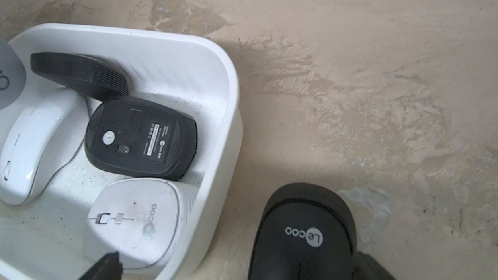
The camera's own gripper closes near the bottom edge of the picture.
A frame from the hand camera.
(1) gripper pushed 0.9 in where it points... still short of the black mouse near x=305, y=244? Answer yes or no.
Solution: yes
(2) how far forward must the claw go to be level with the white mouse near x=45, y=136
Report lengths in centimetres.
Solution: ~14.2 cm
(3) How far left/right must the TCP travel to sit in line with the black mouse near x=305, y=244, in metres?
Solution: right 0.038 m
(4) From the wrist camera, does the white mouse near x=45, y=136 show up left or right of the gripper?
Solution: left
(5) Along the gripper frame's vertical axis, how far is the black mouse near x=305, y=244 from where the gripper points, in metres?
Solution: down 0.038 m
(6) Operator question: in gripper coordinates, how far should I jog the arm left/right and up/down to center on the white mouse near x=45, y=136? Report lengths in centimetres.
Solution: left 17.1 cm; down 3.2 cm
